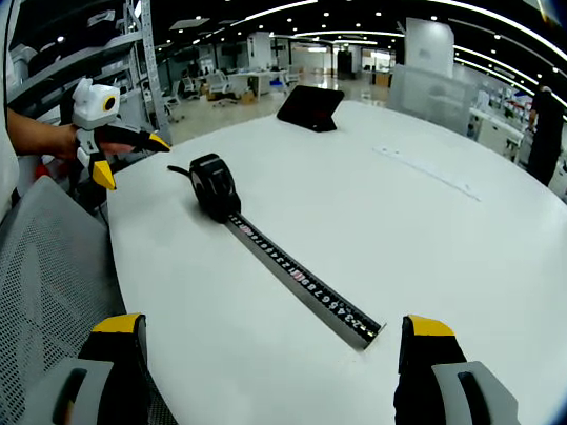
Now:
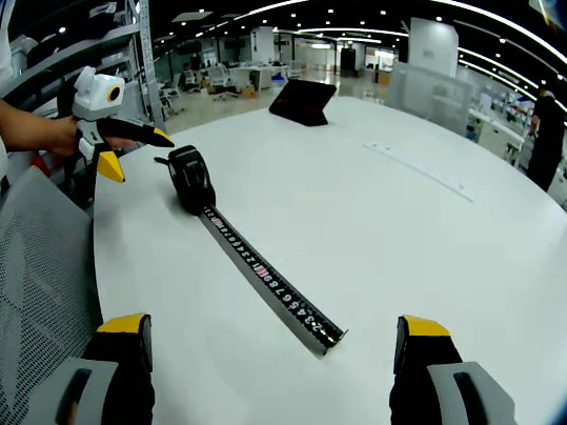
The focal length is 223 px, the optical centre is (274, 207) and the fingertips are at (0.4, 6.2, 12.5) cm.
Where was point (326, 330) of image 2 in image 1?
[366, 325]
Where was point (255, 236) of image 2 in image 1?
[282, 241]
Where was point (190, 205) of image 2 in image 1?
[215, 213]
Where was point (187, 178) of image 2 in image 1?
[214, 186]
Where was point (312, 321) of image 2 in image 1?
[352, 318]
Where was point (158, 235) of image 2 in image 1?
[181, 243]
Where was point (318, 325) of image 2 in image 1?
[357, 322]
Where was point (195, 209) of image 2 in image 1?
[220, 217]
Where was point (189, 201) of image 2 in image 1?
[212, 209]
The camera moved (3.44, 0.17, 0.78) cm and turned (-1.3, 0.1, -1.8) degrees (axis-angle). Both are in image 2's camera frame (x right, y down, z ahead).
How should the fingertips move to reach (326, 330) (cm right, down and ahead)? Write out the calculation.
In image 1: (366, 325)
Lens distortion: too large to triangulate
Depth by eye ≈ 16.4 cm
Right of the camera ≈ 4.4 cm
Down from the camera ≈ 10.3 cm
Offset = (right, down, depth) - fingertips = (4.4, 10.3, 16.4) - (0.4, 6.2, 12.5) = (4.0, 4.1, 3.9) cm
Would the fingertips close on that exact spot? no
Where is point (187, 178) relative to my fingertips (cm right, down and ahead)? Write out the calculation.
In image 1: (214, 186)
Lens distortion: too large to triangulate
Depth by eye ≈ 28.1 cm
Right of the camera ≈ -11.6 cm
Down from the camera ≈ -3.9 cm
Offset = (right, down, depth) - fingertips = (-11.6, -3.9, 28.1) - (0.4, 6.2, 12.5) = (-12.0, -10.1, 15.6) cm
Would the fingertips close on that exact spot? no
